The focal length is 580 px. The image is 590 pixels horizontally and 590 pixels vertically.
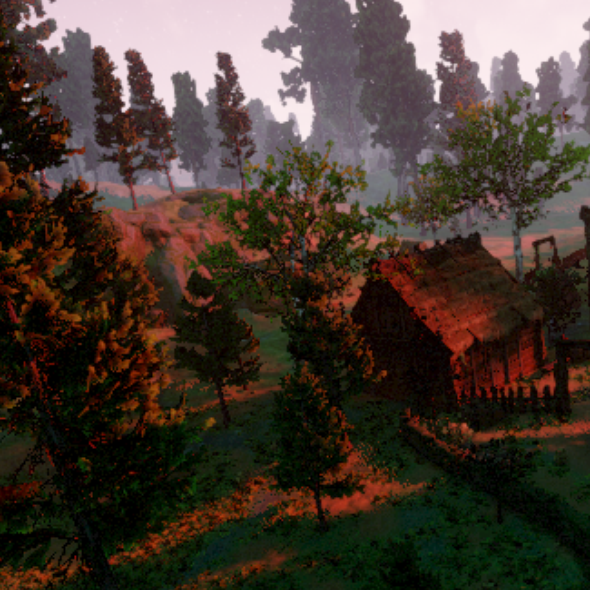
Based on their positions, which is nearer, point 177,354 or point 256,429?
point 256,429

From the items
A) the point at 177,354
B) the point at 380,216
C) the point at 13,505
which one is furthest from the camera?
the point at 177,354

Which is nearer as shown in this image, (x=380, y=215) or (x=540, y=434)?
(x=540, y=434)

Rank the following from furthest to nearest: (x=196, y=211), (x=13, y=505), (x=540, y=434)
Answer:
(x=196, y=211) → (x=540, y=434) → (x=13, y=505)

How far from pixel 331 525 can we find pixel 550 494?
26.4 ft

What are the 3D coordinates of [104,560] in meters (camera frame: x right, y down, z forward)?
(-4.86, 6.90, 14.94)

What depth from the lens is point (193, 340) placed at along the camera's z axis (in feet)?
110

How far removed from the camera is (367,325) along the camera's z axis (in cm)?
3333

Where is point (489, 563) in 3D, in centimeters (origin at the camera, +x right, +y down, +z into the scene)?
(603, 834, 1680)

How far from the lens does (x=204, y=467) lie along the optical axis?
97.0ft

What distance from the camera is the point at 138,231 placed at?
60.4 m

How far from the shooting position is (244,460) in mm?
28869

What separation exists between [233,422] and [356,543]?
625 inches

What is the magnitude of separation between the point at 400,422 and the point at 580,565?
11.2 metres

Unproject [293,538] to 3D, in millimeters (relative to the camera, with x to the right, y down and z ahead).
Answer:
(-14, 8923, 20529)

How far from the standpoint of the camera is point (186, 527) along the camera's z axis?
24215mm

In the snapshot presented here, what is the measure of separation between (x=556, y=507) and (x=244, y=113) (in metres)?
68.5

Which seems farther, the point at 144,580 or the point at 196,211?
the point at 196,211

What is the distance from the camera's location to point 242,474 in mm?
25892

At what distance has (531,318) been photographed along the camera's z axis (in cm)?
3144

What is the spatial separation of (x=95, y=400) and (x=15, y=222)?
445 centimetres

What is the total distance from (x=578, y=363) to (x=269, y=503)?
19.6 m

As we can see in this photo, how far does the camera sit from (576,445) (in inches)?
894
